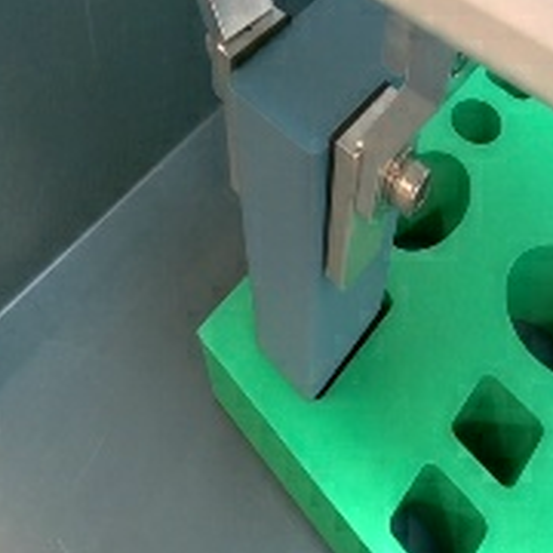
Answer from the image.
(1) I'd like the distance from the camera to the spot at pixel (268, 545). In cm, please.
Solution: 21.9 cm
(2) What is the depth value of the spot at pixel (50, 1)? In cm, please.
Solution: 24.0 cm
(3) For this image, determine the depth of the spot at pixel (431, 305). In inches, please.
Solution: 8.5 in
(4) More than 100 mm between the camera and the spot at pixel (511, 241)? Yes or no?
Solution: yes
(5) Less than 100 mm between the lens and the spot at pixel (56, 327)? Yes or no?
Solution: no
